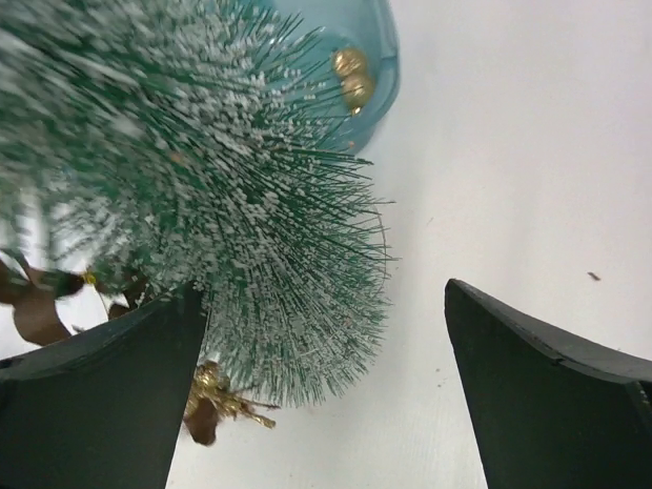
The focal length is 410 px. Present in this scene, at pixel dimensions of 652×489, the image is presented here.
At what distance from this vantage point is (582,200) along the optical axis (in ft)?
1.216

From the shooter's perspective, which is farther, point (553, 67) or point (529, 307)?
point (553, 67)

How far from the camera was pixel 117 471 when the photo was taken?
0.287 ft

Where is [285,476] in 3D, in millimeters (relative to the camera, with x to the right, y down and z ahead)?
(-35, 201, 354)

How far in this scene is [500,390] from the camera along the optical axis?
0.102 metres

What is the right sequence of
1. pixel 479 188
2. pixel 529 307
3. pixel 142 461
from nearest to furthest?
pixel 142 461
pixel 529 307
pixel 479 188

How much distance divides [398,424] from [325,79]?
38.0cm

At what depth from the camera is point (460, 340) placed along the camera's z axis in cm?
13.4

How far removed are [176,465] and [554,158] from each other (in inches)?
18.11

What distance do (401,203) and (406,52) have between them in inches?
7.64

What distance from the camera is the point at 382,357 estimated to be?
1.208 feet

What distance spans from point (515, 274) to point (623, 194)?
0.121 metres

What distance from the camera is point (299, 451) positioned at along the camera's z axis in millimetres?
358

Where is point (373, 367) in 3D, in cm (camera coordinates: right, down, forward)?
(4.3, 11.0, 36.7)

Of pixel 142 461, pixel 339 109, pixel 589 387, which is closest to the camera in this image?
pixel 589 387

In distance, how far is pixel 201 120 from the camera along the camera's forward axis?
121 mm

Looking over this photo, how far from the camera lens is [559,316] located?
0.343 meters

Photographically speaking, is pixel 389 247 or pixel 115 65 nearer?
pixel 115 65

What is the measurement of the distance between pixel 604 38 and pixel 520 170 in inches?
6.90

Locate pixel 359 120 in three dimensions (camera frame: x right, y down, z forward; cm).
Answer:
(2.9, -11.0, 36.4)

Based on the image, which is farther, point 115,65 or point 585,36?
point 585,36

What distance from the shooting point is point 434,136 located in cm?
43.0

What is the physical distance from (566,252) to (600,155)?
0.341 feet
